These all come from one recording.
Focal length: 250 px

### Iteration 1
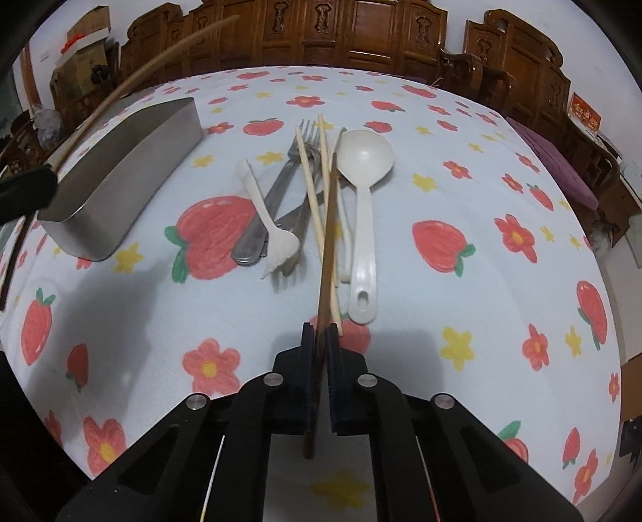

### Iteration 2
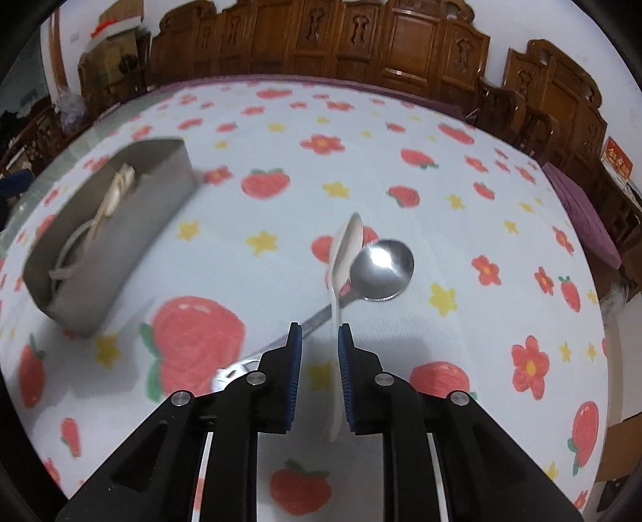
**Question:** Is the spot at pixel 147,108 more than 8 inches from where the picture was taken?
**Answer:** yes

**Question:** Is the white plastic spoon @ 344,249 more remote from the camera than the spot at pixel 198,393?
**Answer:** yes

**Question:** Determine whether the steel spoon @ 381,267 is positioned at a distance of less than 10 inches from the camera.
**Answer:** yes

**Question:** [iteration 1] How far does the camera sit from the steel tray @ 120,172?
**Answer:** Around 5.5 inches.

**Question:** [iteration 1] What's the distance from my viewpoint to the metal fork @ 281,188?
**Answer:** 7.5 inches from the camera.

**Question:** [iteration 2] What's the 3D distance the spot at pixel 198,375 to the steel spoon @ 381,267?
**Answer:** Close to 5.5 inches.

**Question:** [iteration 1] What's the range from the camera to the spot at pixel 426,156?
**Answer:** Roughly 9.2 inches from the viewpoint.

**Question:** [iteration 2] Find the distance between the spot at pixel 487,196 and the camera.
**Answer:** About 10.1 inches.

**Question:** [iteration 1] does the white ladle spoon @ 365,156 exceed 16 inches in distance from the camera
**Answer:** no

